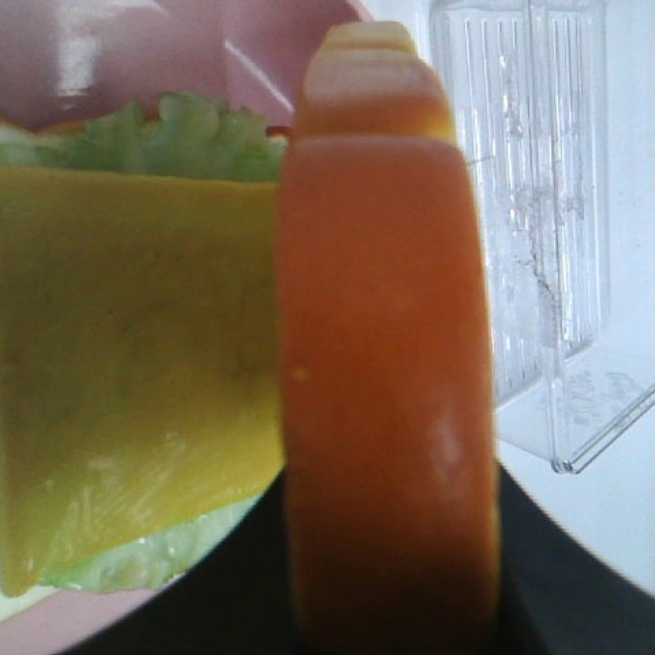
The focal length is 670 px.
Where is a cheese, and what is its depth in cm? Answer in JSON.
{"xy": [135, 396], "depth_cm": 14.3}
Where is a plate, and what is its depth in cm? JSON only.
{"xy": [38, 62], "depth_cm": 15.1}
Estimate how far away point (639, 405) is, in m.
0.309
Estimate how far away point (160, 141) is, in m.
0.152
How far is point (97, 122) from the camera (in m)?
0.142
